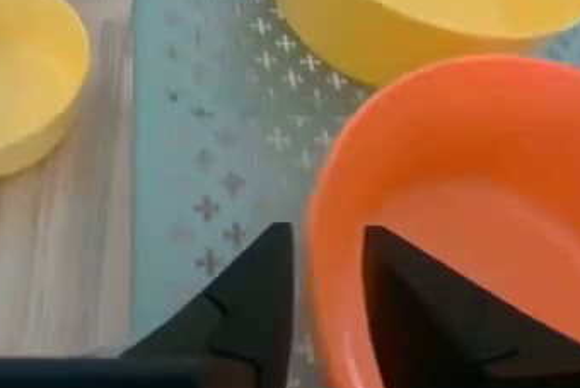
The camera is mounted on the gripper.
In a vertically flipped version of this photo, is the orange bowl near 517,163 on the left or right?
right
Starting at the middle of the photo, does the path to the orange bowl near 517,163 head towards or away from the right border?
towards
